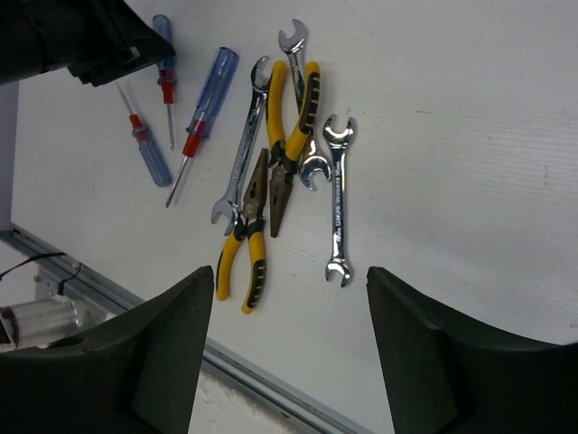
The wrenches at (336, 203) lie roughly seventeen centimetres from the fingertips.
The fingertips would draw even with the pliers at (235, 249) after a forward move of fourteen centimetres.
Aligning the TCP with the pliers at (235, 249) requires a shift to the left.
